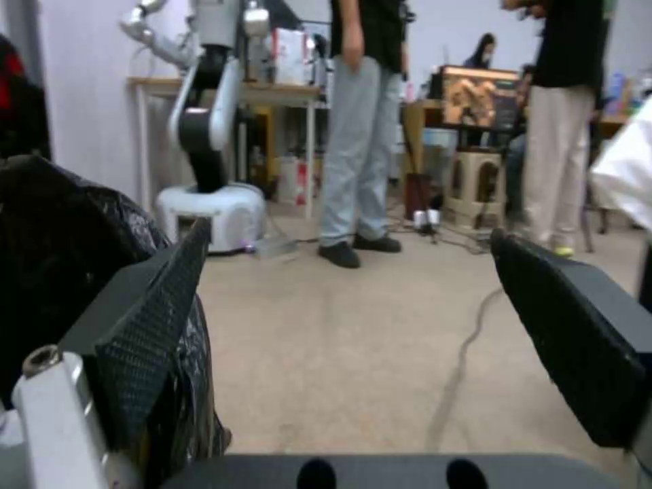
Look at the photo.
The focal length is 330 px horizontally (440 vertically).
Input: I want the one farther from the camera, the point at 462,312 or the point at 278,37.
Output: the point at 278,37
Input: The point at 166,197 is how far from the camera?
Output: ~1.51 meters
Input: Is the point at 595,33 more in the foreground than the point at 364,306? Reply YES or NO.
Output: NO
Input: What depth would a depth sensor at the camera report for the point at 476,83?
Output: ~2.16 meters
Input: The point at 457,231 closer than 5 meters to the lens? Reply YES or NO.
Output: YES
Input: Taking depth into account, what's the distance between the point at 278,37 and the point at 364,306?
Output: ~1.59 meters
